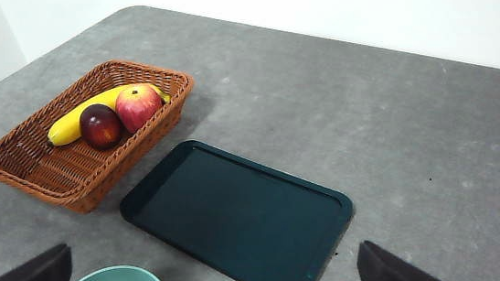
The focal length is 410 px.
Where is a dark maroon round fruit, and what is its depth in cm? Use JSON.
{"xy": [101, 124], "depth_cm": 59.0}
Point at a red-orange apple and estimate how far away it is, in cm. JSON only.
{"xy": [137, 103], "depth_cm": 59.5}
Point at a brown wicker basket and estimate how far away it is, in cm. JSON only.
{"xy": [35, 171], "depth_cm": 60.5}
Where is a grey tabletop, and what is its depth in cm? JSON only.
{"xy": [426, 131], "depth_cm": 58.3}
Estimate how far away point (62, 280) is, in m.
0.117
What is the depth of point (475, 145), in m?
0.551
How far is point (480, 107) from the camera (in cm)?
60.6
